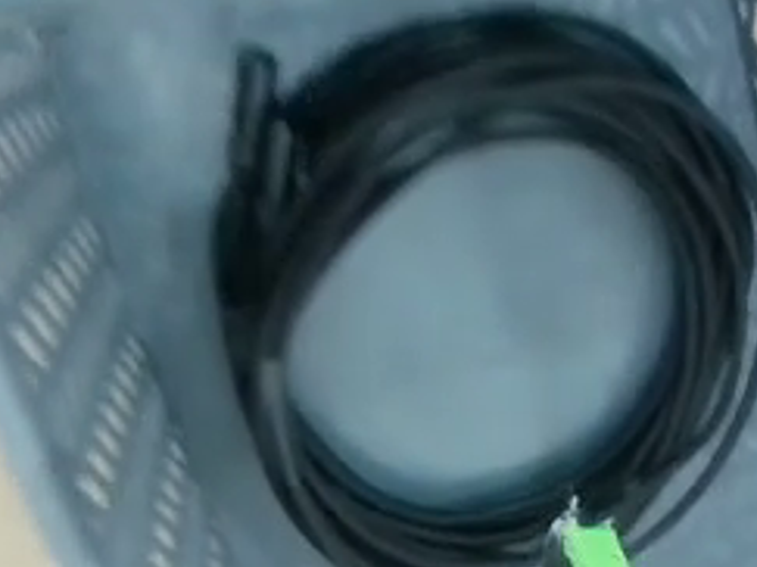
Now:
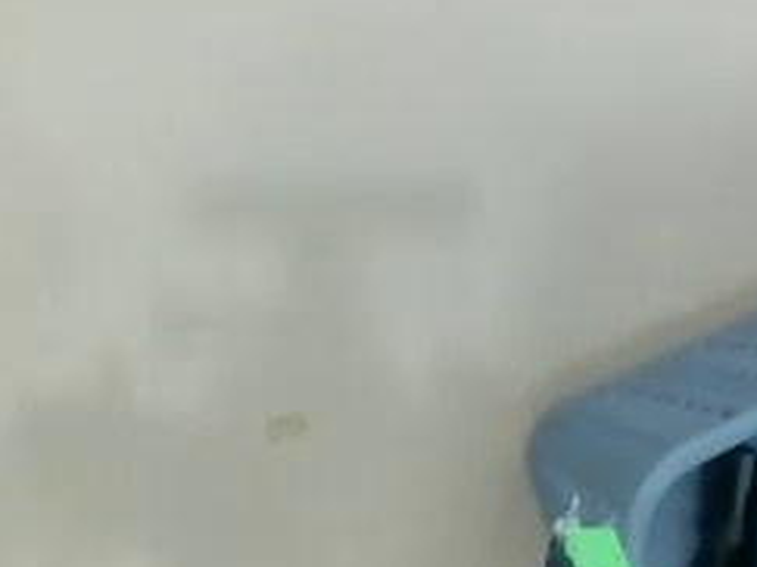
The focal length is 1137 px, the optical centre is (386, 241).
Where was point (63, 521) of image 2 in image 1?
out of view
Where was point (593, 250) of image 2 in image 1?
out of view
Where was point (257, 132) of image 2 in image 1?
out of view
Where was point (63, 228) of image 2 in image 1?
out of view
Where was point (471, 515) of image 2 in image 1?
out of view
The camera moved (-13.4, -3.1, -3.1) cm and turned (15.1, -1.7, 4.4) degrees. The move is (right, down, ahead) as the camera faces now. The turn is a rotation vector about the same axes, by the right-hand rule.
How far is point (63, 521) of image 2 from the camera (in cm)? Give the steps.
Match in image 1: out of view, so can't triangulate
Estimated depth ≈ 32.9 cm
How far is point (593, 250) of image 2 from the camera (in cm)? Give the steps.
Match in image 1: out of view, so can't triangulate
Estimated depth ≈ 34.9 cm
